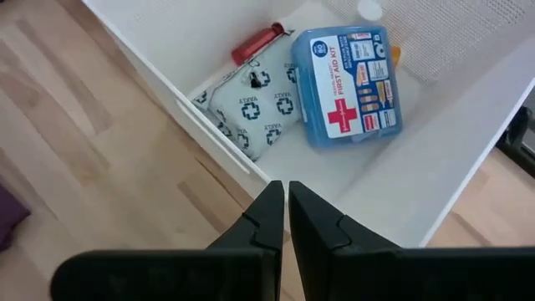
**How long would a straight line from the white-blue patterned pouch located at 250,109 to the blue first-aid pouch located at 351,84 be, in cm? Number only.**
13.8

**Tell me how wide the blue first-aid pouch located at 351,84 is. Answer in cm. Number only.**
13.9

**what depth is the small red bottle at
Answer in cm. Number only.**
40.1

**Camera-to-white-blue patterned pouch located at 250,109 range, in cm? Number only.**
36.0

